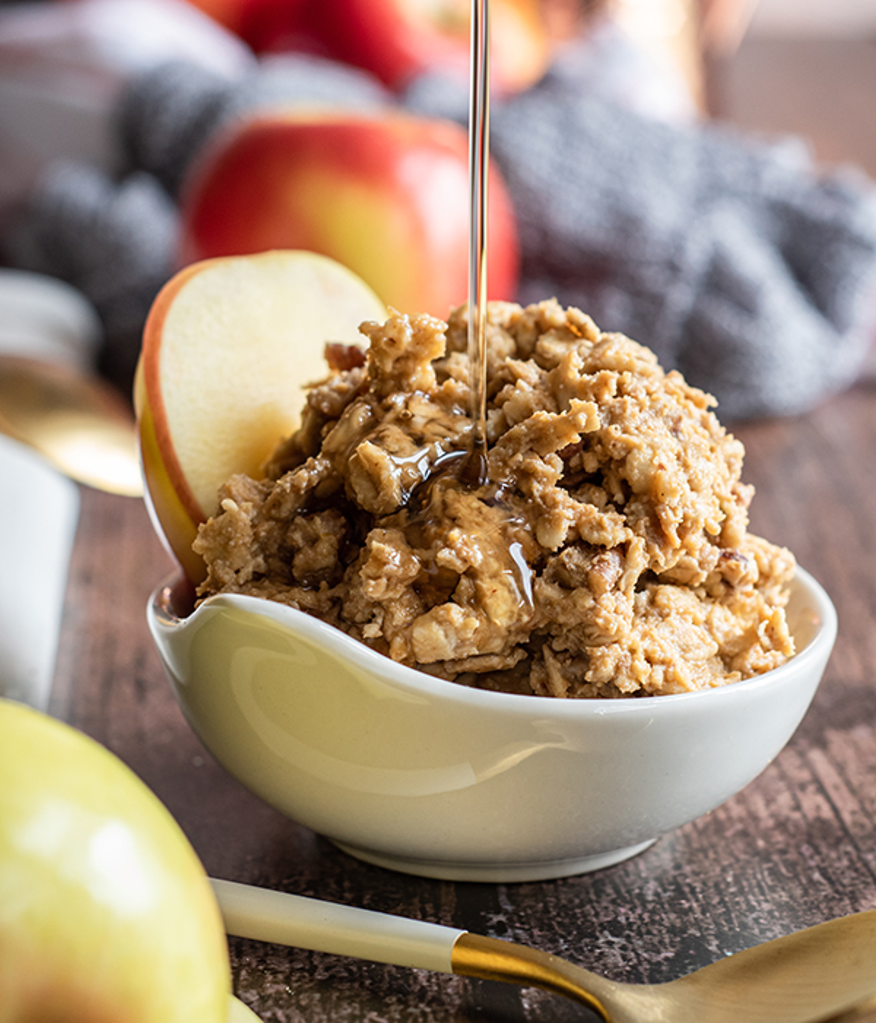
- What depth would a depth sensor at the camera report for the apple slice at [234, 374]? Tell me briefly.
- 38.1 centimeters from the camera.
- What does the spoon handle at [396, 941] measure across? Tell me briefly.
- Probably around 0.8 centimeters.
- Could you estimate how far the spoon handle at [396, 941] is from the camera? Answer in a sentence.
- The camera is 31.4 centimeters from the spoon handle at [396, 941].
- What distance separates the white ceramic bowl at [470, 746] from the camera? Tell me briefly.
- 31.5 centimeters from the camera.
